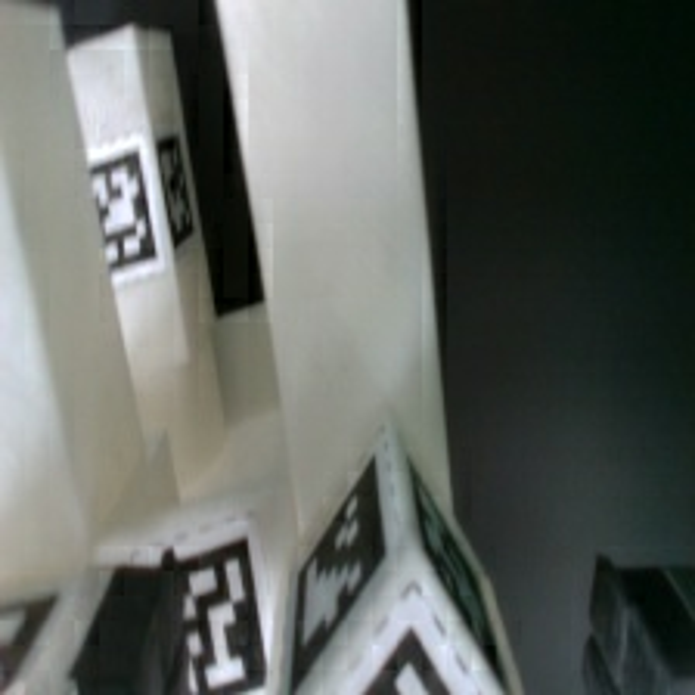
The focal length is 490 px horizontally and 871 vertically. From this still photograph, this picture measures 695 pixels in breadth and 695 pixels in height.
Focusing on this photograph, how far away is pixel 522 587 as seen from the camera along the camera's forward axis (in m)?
0.218

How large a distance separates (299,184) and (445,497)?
4.2 cm

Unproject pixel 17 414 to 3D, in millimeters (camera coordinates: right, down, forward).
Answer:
(-58, 7, 85)

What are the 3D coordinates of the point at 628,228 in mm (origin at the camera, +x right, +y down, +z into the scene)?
(109, -25, 195)

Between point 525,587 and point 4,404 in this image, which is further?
point 525,587

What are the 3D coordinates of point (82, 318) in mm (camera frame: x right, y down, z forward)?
(-53, -3, 96)

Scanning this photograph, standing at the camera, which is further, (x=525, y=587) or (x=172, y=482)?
(x=525, y=587)

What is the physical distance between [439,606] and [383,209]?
3.9cm

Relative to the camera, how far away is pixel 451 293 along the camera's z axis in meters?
0.195

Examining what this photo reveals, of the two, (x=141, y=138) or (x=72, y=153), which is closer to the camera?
(x=72, y=153)

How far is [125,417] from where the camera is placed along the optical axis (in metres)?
0.108

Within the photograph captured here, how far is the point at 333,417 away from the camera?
0.292ft

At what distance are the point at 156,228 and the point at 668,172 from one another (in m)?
0.189

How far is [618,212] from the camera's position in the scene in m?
0.194

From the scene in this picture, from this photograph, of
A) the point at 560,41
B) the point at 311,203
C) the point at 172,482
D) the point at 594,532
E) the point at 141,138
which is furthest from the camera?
the point at 594,532

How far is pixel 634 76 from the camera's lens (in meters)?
0.186

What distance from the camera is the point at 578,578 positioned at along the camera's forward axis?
0.218 metres

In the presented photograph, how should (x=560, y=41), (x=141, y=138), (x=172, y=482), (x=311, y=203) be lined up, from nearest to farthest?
(x=311, y=203) < (x=172, y=482) < (x=141, y=138) < (x=560, y=41)

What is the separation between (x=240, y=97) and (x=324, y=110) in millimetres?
14

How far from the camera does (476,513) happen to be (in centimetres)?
21.1

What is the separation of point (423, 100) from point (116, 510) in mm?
132

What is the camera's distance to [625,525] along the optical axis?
0.706 ft

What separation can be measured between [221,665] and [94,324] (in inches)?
1.83
